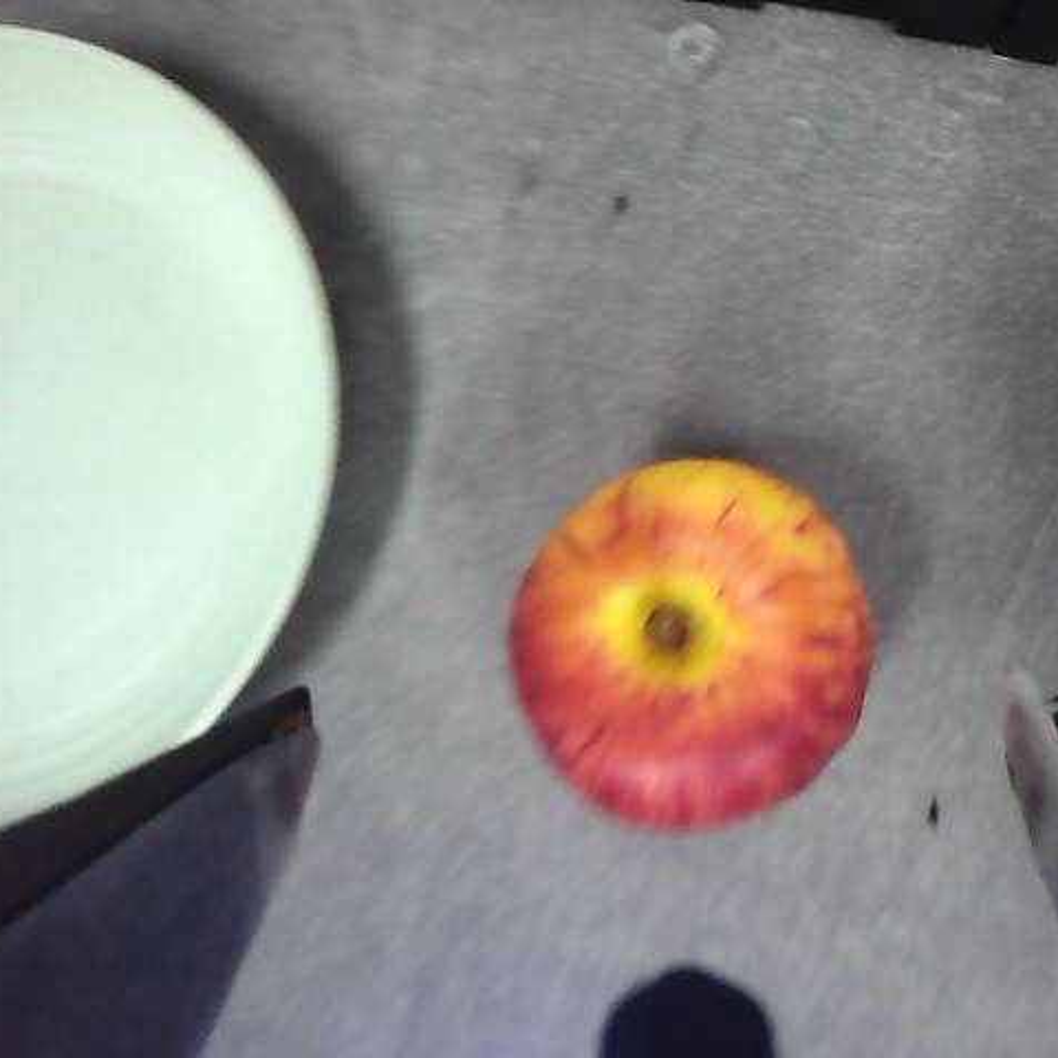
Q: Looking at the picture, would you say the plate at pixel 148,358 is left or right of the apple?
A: left
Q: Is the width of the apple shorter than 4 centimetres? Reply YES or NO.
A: NO
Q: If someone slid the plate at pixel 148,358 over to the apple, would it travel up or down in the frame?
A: down
